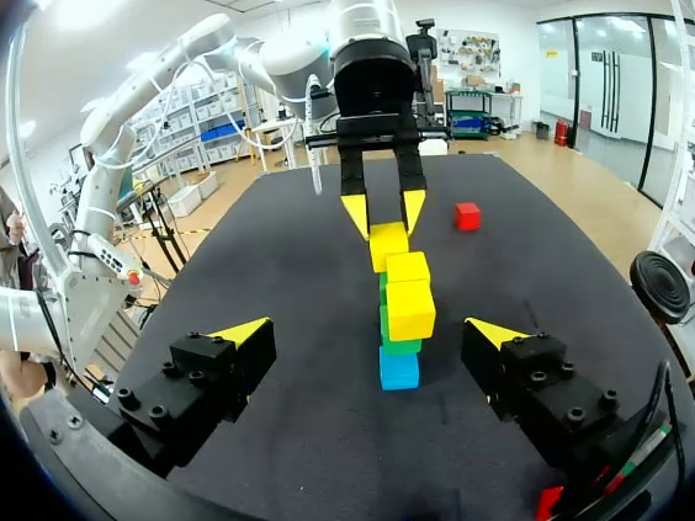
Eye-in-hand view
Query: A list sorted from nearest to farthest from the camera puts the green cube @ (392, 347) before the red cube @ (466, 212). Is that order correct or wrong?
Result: Correct.
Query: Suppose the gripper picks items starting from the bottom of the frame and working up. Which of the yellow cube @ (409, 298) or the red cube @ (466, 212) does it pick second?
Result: The red cube.
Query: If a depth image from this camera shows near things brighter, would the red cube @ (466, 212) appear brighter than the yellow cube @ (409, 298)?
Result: No.
